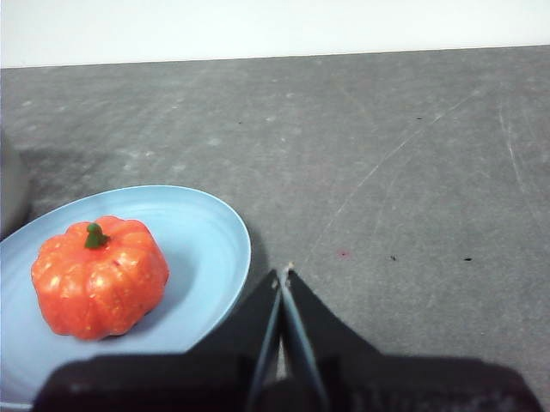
* **range pixel (336, 57) to the worktop at (412, 172) (inches):** 15.4
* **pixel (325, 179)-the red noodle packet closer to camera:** not in this picture
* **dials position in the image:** not in frame
* **blue plate (x, y):** (210, 249)
